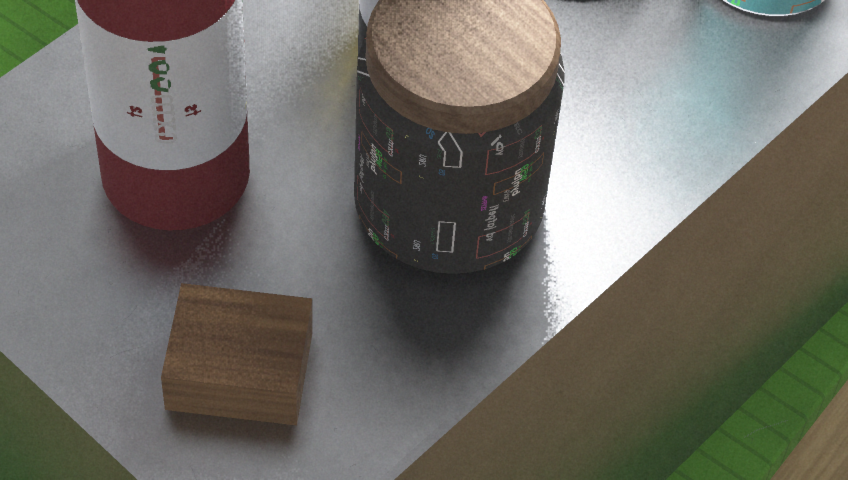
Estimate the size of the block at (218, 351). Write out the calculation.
Actual size ≈ 5.1 cm
Opposite edges: (168, 345), (307, 362)
Size in pixels = √((307 - 168)² + (362 - 345)²) = 140 px
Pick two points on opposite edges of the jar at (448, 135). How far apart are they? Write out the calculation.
Actual size ≈ 7.5 cm
Opposite edges: (355, 133), (555, 138)
Size in pixels = √((555 - 355)² + (138 - 133)²) = 200 px
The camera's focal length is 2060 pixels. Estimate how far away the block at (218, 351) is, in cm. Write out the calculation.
Distance = focal length × actual size / size in pixels = 2060 × 5.1 / 140 = 75.0 cm
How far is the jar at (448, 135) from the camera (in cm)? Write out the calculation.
Distance = focal length × actual size / size in pixels = 2060 × 7.5 / 200 = 77.2 cm
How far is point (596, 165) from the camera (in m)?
0.845
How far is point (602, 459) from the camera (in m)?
0.965
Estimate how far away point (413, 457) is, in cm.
76.4
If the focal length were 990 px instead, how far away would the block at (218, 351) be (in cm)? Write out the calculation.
Distance = focal length × actual size / size in pixels = 990 × 5.1 / 140 = 36.1 cm
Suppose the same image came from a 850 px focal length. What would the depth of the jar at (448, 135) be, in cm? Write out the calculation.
Distance = focal length × actual size / size in pixels = 850 × 7.5 / 200 = 31.9 cm
